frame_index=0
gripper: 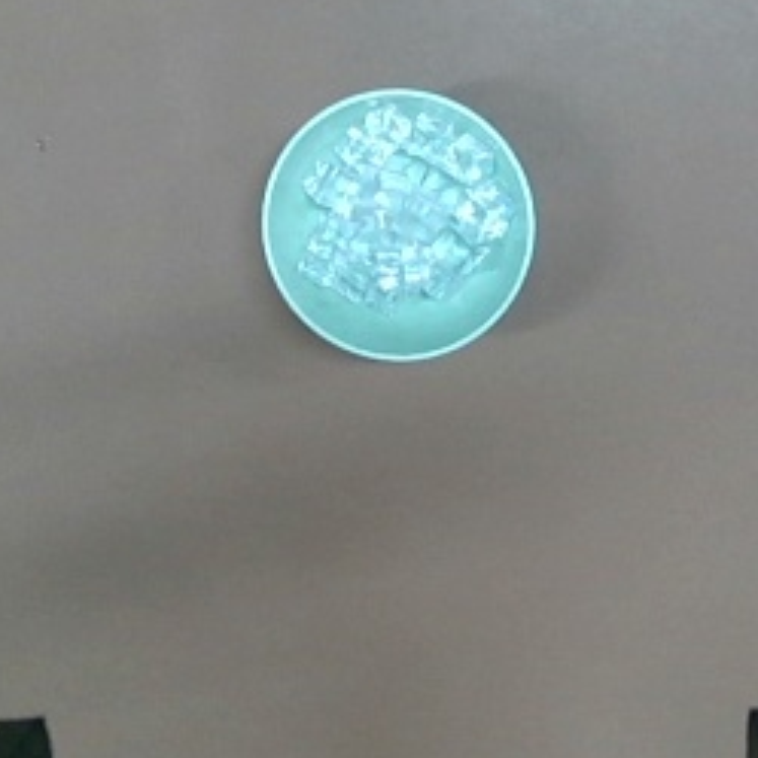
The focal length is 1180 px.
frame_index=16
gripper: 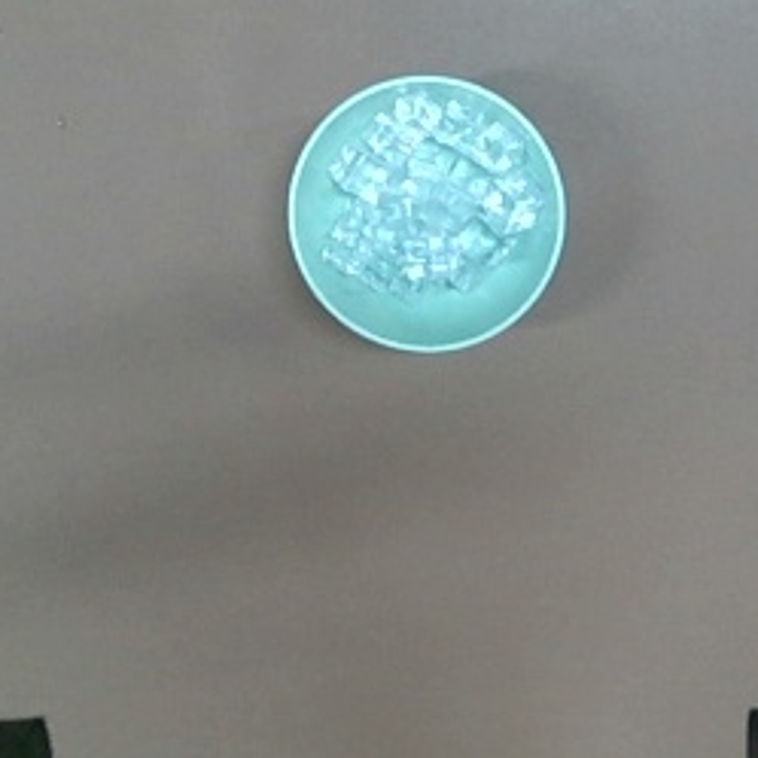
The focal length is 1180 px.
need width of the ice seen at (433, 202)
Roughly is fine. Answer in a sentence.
I'd estimate 11cm.
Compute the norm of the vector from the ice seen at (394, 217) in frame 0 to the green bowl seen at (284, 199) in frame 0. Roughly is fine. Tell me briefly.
Looks like 6cm.
